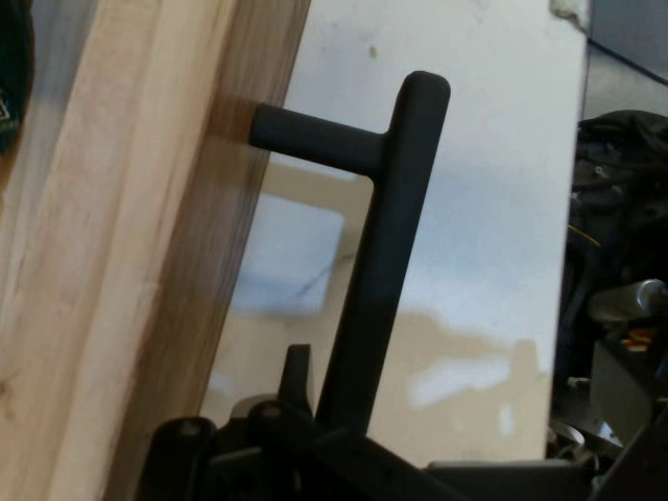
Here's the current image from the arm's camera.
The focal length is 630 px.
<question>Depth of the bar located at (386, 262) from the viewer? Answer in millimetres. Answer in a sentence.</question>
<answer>In this image, the depth of the bar located at (386, 262) is roughly 170 millimetres.</answer>
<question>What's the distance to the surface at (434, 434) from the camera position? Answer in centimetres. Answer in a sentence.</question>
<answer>The distance between the lens and the surface at (434, 434) is 24.9 centimetres.</answer>
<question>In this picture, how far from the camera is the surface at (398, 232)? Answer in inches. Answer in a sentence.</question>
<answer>Relative to the camera, the surface at (398, 232) sits at a depth of 6.7 inches.</answer>
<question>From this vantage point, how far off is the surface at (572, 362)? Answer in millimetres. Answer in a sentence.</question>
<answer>The depth of the surface at (572, 362) is 752 millimetres.</answer>
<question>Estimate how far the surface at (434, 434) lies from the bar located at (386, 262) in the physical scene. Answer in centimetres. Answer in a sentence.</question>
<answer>A straight line from the bar located at (386, 262) to the surface at (434, 434) would be 10.9 centimetres long.</answer>
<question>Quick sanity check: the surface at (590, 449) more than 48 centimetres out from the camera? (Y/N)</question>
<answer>Y</answer>
